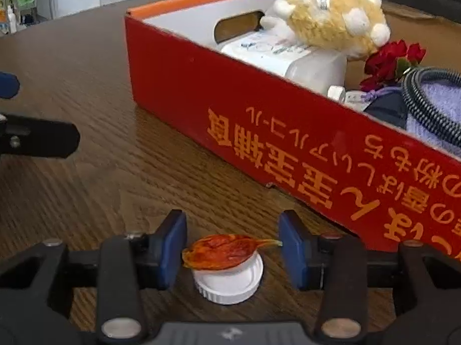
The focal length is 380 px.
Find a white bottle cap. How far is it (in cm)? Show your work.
Pixel: (233, 286)
Endpoints: (199, 292), (263, 272)
Size in pixels = √((263 - 199)² + (292 - 272)²) = 67 px
Physical size ≈ 2.8 cm
Distance = focal length × physical size / size in pixels = 380 × 2.8 / 67 = 15.9 cm
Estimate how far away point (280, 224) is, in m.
0.128
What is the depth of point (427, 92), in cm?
20.6
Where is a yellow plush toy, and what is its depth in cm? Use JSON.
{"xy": [328, 12], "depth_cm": 22.6}
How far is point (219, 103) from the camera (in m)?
0.199
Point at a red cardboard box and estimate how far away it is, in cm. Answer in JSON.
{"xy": [362, 172], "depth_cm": 15.0}
